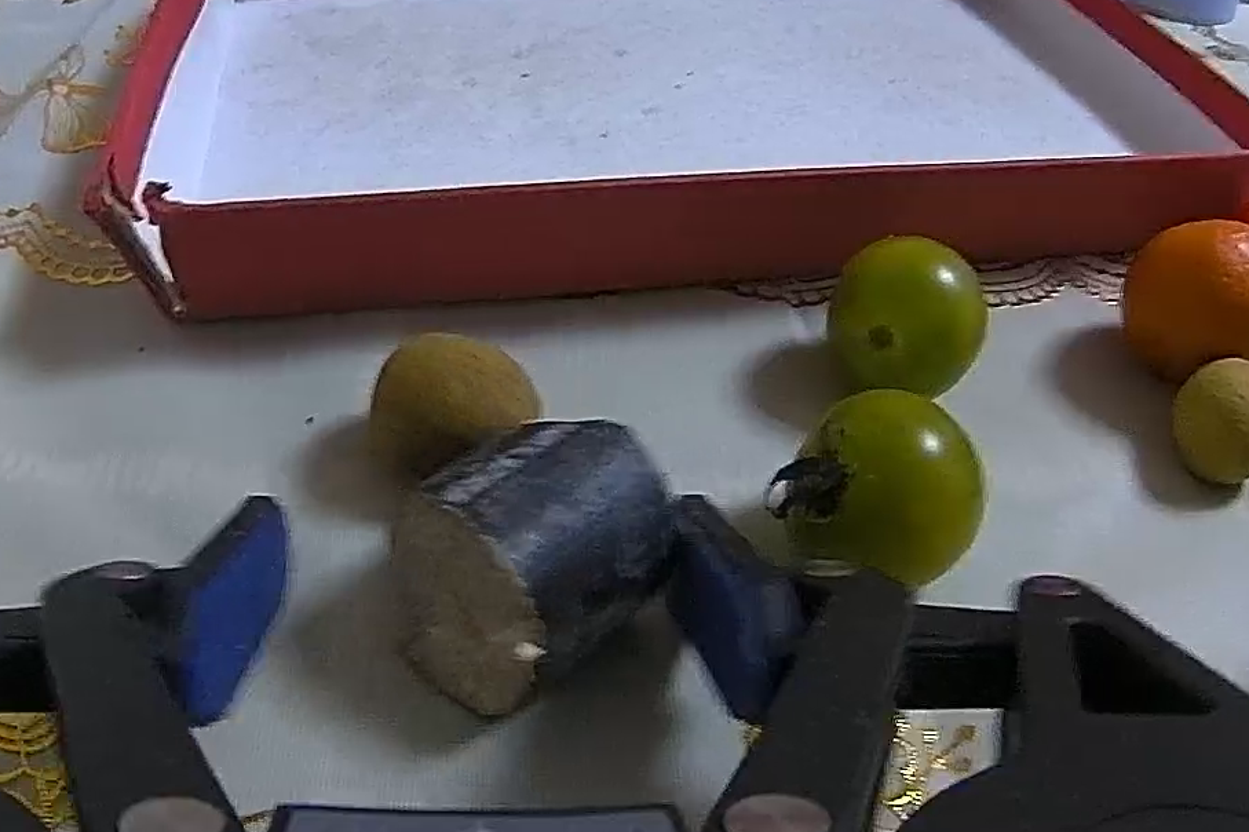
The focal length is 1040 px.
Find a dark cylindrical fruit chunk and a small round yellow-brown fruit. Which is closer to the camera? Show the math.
Dark cylindrical fruit chunk: pixel (528, 547), depth ~ 12.6 cm
Small round yellow-brown fruit: pixel (444, 391), depth ~ 17.0 cm
Comparison: 12.6 < 17.0
Closer to the camera: dark cylindrical fruit chunk
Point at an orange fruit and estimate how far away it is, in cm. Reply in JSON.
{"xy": [1209, 292], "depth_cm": 18.2}
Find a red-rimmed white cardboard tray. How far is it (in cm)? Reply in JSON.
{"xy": [390, 99], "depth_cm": 30.0}
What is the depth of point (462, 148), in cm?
27.9
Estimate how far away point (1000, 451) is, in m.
0.19
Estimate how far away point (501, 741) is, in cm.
13.9
